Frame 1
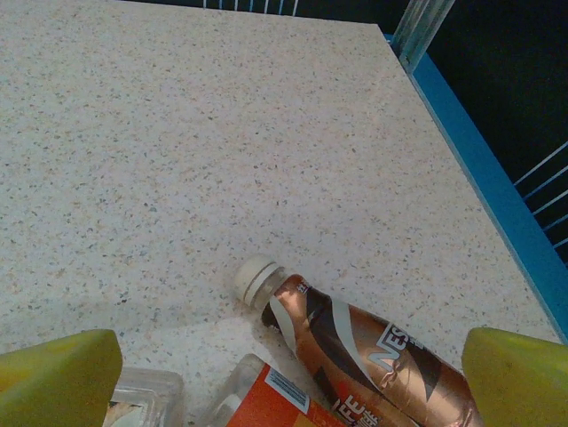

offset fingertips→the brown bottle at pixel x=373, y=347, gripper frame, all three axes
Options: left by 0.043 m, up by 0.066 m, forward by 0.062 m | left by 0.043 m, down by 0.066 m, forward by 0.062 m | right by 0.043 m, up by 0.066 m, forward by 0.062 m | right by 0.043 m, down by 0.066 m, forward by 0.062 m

right by 0.043 m, down by 0.066 m, forward by 0.062 m

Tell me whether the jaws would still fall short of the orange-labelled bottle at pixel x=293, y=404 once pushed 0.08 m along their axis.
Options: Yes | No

No

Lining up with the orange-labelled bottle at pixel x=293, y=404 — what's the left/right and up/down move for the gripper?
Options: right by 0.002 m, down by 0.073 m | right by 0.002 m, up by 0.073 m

right by 0.002 m, down by 0.073 m

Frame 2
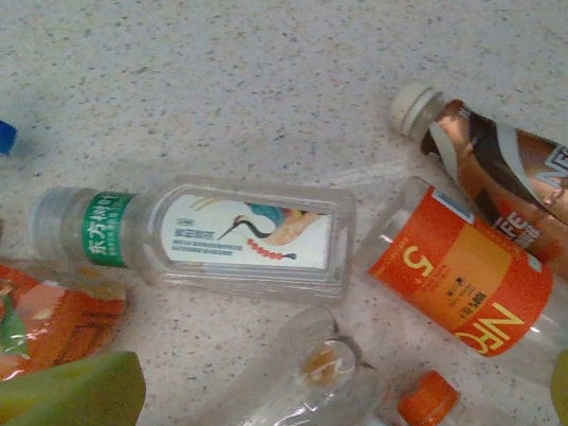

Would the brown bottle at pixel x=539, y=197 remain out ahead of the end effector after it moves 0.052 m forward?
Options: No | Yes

Yes

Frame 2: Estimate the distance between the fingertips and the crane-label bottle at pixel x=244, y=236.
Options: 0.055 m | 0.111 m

0.111 m

